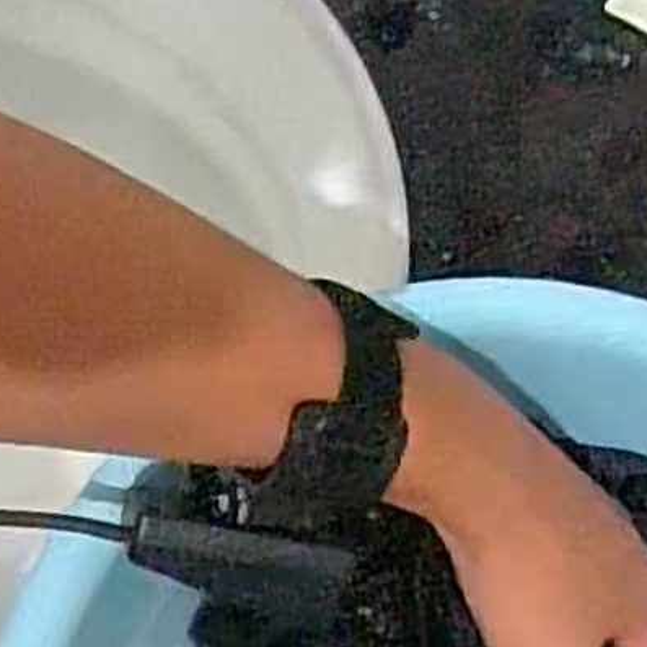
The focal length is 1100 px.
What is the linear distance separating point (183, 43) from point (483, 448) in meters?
0.312

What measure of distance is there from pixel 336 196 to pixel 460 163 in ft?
0.416

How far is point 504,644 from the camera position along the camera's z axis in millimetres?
363

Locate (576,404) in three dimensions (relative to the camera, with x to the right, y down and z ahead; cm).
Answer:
(9.4, 2.9, 43.3)

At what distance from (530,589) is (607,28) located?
34.8cm

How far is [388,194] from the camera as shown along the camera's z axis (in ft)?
1.746

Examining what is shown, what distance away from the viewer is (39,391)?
26.1cm

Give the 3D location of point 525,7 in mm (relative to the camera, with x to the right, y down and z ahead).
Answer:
(112, -175, 608)

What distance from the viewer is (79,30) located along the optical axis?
0.566 m

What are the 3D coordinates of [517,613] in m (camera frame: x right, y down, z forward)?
(0.058, 0.088, 0.359)

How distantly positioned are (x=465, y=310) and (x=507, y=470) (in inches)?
2.95

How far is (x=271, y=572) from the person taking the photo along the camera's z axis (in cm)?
33.9

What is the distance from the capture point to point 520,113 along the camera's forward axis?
2.023 feet

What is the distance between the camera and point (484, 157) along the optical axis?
626mm

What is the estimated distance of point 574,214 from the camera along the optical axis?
0.607 m

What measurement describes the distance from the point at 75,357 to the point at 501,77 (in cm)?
42.0

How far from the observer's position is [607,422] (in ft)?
1.430
